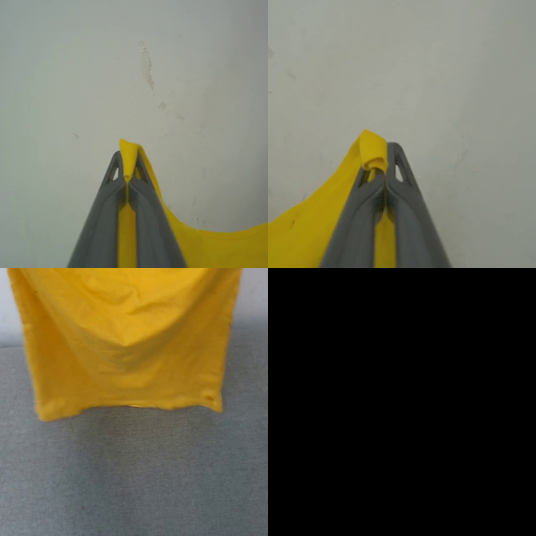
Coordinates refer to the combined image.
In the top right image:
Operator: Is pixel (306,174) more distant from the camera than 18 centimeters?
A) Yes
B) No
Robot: A) Yes
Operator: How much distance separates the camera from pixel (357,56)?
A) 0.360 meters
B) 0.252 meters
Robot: A) 0.360 meters
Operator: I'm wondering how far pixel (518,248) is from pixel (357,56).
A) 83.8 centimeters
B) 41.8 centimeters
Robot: B) 41.8 centimeters
